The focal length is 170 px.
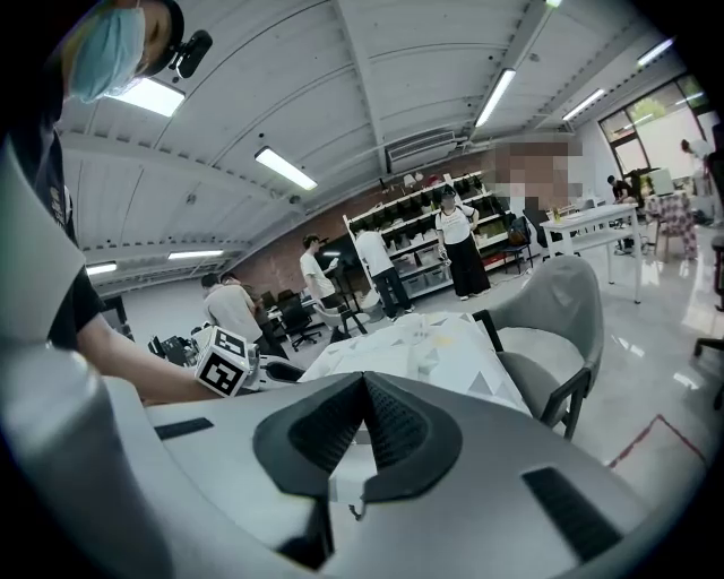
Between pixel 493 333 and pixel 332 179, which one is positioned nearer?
pixel 493 333

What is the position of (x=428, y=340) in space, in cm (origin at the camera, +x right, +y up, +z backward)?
(23.2, -19.1, -58.1)

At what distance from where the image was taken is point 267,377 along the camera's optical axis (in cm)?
24.5

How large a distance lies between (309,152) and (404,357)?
2967 mm

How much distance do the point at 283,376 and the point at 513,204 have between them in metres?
3.985

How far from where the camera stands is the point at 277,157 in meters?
1.563

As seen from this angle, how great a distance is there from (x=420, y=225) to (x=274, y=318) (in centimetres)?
349.1

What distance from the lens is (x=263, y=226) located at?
3.781 meters

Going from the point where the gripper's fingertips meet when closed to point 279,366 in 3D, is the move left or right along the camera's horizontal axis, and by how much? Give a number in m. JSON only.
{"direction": "left", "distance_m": 0.158}

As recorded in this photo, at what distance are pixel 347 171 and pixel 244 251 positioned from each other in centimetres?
351.9

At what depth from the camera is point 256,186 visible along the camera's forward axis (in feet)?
7.435

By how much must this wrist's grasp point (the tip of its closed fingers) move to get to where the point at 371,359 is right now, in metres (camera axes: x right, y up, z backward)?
(0.030, -0.154, -0.371)

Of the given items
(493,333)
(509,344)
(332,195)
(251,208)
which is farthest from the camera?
(332,195)

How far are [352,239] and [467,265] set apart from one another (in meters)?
2.055

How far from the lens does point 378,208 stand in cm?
289.0

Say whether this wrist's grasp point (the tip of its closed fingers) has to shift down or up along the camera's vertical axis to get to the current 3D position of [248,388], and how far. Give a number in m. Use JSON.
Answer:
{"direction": "down", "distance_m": 0.098}

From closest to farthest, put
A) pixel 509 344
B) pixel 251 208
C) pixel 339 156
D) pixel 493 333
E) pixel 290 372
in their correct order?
pixel 290 372
pixel 493 333
pixel 509 344
pixel 339 156
pixel 251 208

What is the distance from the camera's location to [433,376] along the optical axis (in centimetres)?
40.7

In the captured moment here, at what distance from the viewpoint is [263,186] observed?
2.412m

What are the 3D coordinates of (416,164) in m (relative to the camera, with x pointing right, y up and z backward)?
(1.098, 2.561, -3.009)

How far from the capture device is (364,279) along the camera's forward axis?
3.582 m

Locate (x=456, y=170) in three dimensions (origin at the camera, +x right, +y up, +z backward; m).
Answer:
(1.953, 2.491, -2.929)

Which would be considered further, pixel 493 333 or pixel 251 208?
pixel 251 208

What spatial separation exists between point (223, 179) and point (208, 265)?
136.62 inches

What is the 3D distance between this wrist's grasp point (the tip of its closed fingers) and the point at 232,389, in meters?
0.220

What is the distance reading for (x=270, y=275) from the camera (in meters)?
4.223

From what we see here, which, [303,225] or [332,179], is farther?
[303,225]
